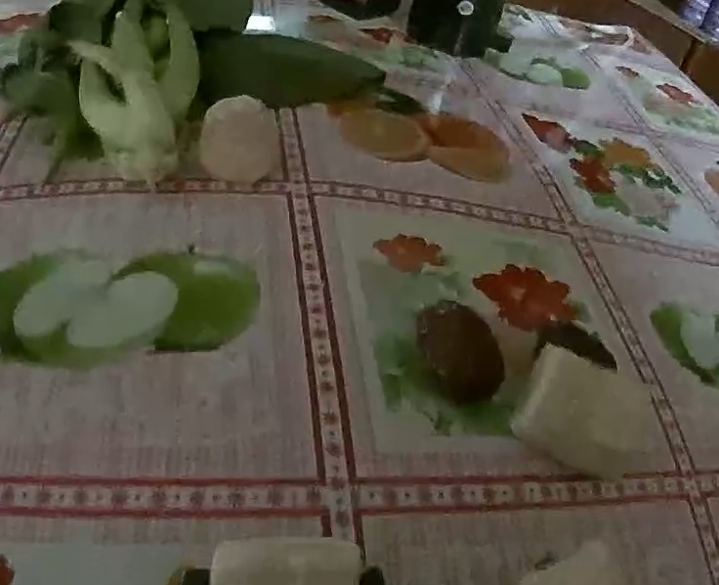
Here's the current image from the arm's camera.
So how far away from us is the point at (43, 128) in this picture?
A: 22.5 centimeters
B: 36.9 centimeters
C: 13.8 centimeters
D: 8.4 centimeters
A
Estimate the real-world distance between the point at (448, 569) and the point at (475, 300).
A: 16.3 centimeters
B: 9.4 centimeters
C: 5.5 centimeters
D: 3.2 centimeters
B
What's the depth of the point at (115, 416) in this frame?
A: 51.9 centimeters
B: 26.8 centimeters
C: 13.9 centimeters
C
